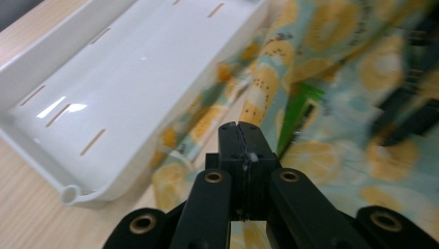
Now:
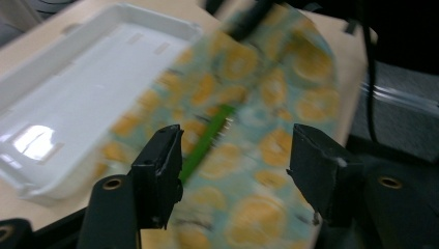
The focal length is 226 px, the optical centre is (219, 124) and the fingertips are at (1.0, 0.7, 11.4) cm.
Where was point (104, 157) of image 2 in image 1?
[162, 143]
